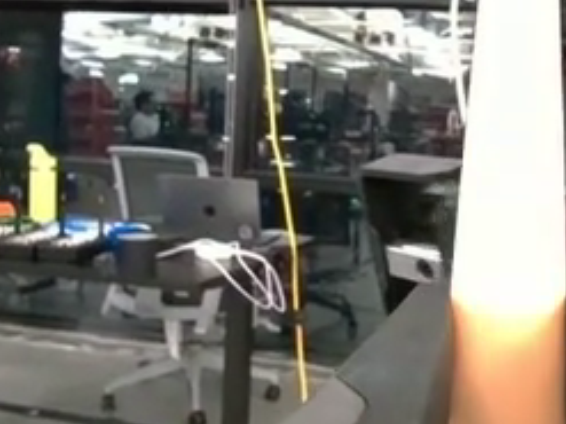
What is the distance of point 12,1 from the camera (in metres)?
3.661

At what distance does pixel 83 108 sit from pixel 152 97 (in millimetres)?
351

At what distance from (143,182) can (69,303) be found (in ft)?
4.415

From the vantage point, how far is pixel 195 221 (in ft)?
7.788

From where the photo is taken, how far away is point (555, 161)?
0.326 feet

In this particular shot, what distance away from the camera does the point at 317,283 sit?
3712 mm

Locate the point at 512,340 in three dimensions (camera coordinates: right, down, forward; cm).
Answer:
(3.0, 1.7, 9.3)

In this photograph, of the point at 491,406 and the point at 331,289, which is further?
the point at 331,289

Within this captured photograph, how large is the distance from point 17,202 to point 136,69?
1.198 metres

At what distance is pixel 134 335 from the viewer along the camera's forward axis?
3.792m

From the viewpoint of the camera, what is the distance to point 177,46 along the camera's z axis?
11.882 ft

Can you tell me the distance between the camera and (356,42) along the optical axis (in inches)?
135.11

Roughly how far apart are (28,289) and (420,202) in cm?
412.1

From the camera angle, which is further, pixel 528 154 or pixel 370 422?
pixel 528 154

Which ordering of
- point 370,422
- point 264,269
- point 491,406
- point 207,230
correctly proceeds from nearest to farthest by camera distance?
point 370,422 → point 491,406 → point 264,269 → point 207,230

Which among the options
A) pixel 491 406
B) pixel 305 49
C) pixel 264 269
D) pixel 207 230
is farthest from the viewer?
pixel 305 49

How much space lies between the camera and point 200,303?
2974 millimetres

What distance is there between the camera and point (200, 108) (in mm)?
3633

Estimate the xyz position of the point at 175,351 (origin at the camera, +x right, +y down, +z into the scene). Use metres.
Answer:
(-0.411, 0.558, 3.143)

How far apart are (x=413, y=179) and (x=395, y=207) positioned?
0.035 ft

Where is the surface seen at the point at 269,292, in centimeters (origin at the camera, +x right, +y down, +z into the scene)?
(-2.8, 22.4, 214.5)

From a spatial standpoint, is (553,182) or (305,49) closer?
(553,182)
